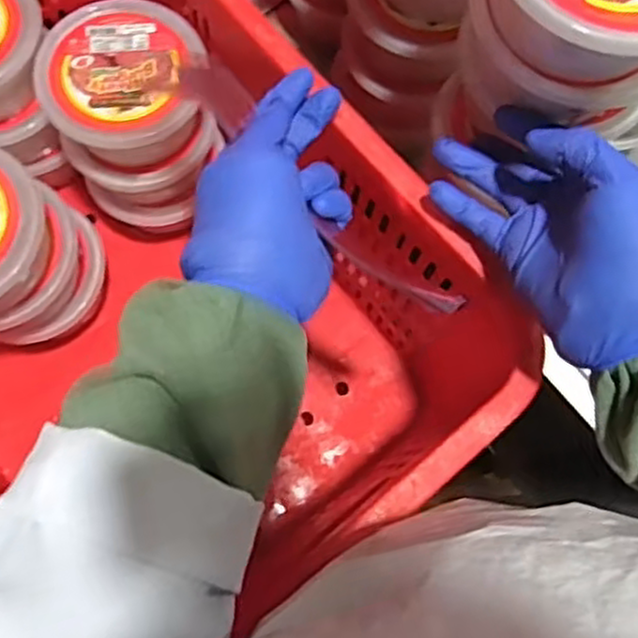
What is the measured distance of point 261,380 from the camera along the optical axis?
33.0 centimetres

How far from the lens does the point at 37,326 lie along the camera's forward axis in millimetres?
605

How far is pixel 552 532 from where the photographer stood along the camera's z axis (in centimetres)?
26.3

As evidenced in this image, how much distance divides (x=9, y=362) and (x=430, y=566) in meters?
0.53

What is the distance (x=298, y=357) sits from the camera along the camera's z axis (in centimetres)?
35.0

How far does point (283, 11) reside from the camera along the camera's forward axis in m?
0.70

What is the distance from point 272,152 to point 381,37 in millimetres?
198

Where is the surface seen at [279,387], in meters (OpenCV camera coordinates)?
(-0.018, 0.029, 0.343)

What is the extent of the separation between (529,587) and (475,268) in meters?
0.23

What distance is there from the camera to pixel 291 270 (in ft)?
1.14

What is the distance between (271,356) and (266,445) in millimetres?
43

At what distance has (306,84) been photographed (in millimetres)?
419

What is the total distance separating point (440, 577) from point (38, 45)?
0.46m

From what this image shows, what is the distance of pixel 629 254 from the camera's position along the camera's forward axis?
0.33m

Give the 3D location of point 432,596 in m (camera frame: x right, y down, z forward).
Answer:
(0.034, 0.081, 0.238)

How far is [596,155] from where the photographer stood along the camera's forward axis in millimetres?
341

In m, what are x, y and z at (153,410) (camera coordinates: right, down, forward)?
(-0.067, 0.035, 0.312)

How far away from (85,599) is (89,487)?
3.9 cm
